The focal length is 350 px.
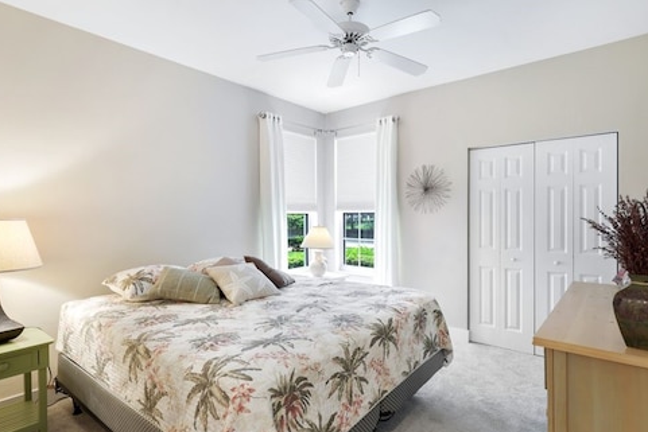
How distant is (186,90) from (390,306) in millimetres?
2783

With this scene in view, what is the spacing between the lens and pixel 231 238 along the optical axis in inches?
152

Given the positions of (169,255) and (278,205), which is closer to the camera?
(169,255)

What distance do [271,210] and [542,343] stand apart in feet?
10.3

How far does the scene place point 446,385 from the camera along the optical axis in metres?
2.86

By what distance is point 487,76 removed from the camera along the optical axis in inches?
145

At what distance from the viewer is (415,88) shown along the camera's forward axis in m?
4.11

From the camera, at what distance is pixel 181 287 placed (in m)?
2.60

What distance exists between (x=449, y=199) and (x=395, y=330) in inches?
86.0

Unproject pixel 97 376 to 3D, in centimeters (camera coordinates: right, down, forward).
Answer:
(-132, 94, 210)

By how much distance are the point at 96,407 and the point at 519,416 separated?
8.84 feet

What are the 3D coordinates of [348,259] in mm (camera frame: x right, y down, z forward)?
(351, 607, 5024)

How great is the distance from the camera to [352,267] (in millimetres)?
4966

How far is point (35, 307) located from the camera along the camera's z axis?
2574 millimetres

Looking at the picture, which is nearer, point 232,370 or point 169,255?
point 232,370

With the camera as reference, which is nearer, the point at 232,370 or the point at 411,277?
the point at 232,370

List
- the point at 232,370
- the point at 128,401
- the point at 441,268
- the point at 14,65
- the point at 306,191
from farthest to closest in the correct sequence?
the point at 306,191
the point at 441,268
the point at 14,65
the point at 128,401
the point at 232,370

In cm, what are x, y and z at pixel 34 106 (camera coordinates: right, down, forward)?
(-209, -79, 258)

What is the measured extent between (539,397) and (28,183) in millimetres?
4044

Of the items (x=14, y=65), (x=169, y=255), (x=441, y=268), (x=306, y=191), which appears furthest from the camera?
(x=306, y=191)

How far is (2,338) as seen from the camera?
2100 mm

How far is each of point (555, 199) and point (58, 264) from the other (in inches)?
168

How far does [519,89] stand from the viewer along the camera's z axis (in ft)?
11.5
